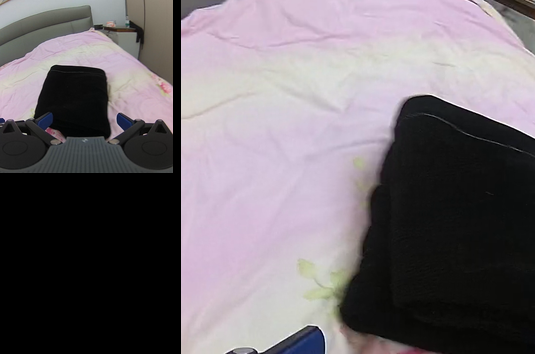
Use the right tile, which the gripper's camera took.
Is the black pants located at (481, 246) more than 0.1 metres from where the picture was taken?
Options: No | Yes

Yes

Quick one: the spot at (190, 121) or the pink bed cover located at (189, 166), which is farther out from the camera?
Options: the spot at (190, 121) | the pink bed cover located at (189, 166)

the spot at (190, 121)

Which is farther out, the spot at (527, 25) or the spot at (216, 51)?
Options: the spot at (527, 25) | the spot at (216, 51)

the spot at (527, 25)

